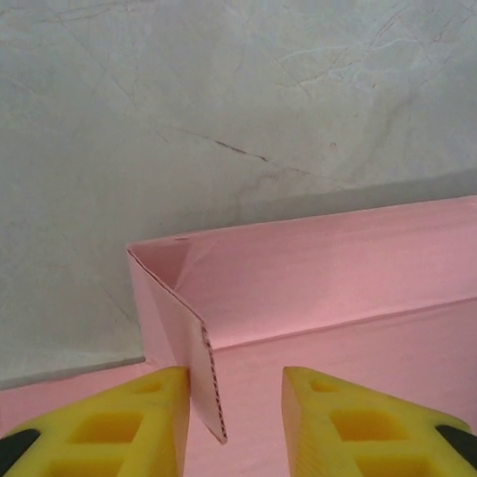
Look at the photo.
**On which side, left or right, of the fingers is the paper box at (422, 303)?**
right

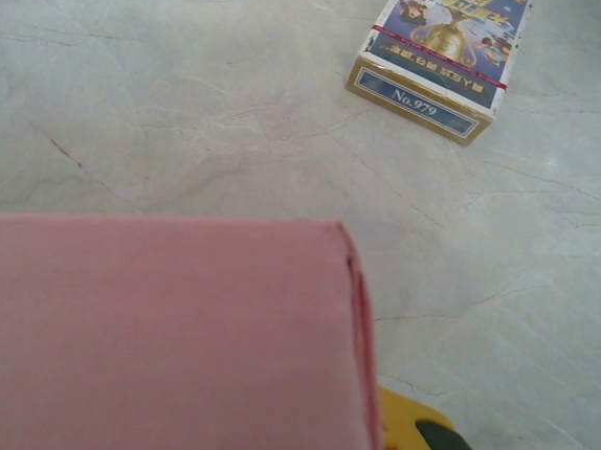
**On which side, left or right, of the fingers is the paper box at (435, 61)?**
right

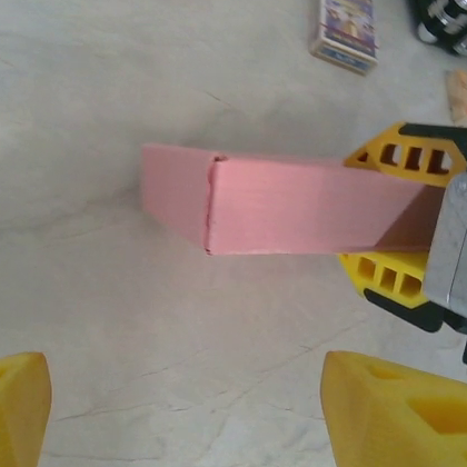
**On which side, left or right, of the fingers is the box at (345, 38)?**
right

